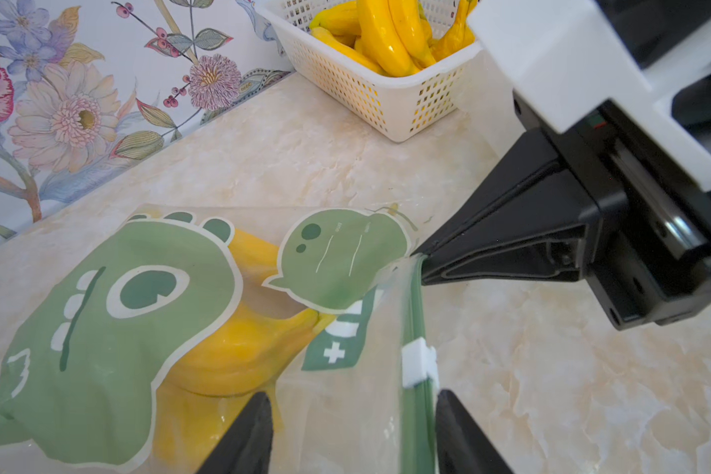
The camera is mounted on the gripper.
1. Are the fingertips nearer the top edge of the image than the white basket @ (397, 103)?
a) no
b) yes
a
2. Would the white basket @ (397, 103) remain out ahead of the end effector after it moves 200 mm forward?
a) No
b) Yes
b
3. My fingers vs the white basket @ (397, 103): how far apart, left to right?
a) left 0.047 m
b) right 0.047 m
b
